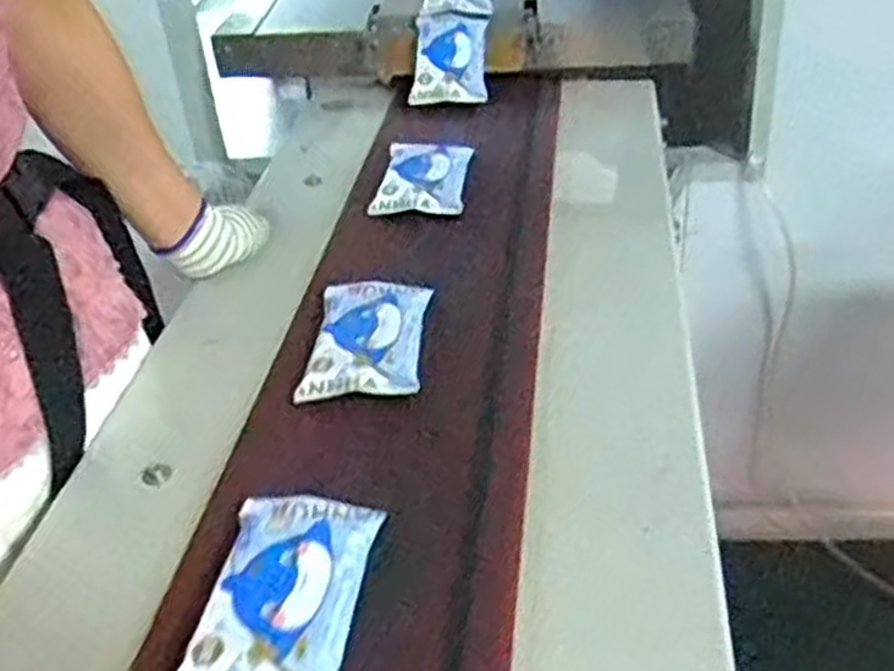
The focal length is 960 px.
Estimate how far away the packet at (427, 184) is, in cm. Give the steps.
Edge pixels: (367, 206), (464, 206)
Real size ≈ 9.5 cm
Apparent size = 464 − 367 = 97 px
Distance = focal length × real size ÷ apparent size = 960 × 9.5 ÷ 97 = 94.0 cm
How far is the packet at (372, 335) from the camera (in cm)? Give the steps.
Edge pixels: (295, 388), (420, 388)
Real size ≈ 9.5 cm
Apparent size = 420 − 295 = 125 px
Distance = focal length × real size ÷ apparent size = 960 × 9.5 ÷ 125 = 73.0 cm
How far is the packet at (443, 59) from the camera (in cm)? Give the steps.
Edge pixels: (447, 13), (447, 103)
Real size ≈ 10.8 cm
Apparent size = 103 − 13 = 90 px
Distance = focal length × real size ÷ apparent size = 960 × 10.8 ÷ 90 = 115.2 cm
